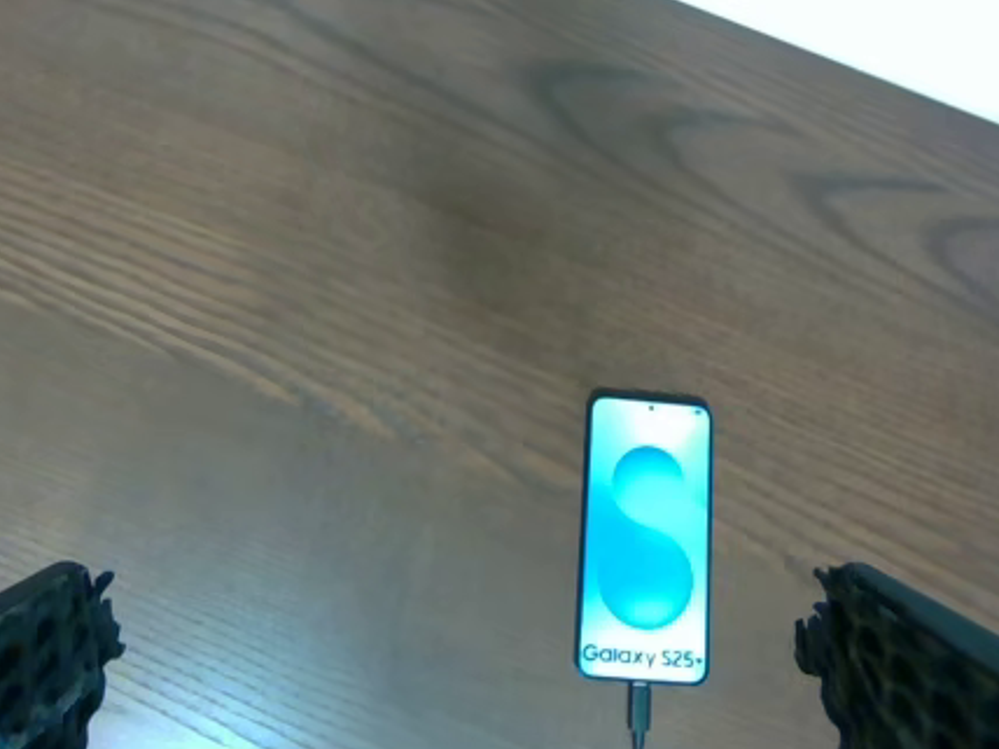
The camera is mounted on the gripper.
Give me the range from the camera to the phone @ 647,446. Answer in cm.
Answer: around 44.5 centimeters
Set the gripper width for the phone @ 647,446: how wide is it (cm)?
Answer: around 7.5 centimeters
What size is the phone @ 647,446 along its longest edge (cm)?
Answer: around 15.9 centimeters
